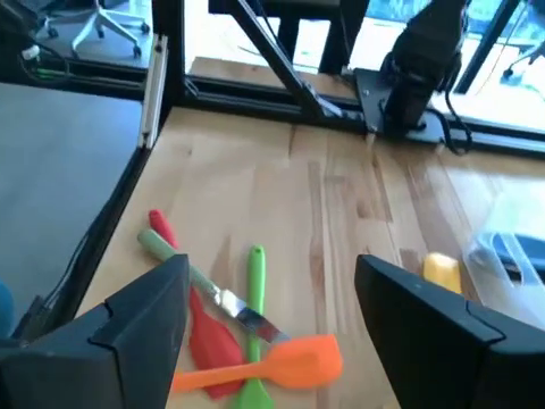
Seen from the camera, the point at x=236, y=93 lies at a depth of 59.6 centimeters.
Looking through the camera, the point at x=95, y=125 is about 182.2 centimeters away.
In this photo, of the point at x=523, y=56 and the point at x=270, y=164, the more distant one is the point at x=523, y=56.
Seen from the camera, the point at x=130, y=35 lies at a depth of 248.3 centimeters.
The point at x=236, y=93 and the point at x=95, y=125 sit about 150.9 centimeters from each other.
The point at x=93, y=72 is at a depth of 57.5 centimeters.
